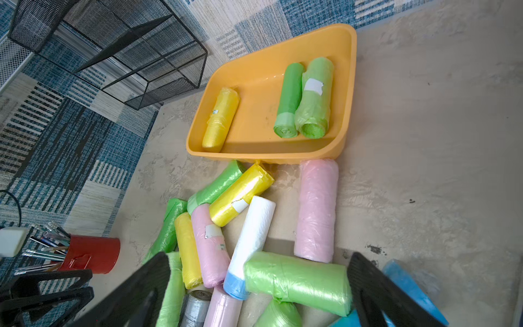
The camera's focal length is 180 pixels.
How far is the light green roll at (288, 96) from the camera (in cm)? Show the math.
Actual span ~ 15.0 cm
Edges: (284, 137), (292, 63)
Apparent span = sqrt((292 - 284)**2 + (137 - 63)**2) = 74 px
Distance = focal length * actual span / apparent span = 180 * 15.0 / 74 = 36.5 cm
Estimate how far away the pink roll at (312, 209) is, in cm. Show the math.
Actual span ~ 5.0 cm
Edges: (299, 208), (335, 211)
Apparent span = sqrt((335 - 299)**2 + (211 - 208)**2) = 36 px
Distance = focal length * actual span / apparent span = 180 * 5.0 / 36 = 25.0 cm
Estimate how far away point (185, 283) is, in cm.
33.2
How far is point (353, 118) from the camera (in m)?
0.324
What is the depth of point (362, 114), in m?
0.317
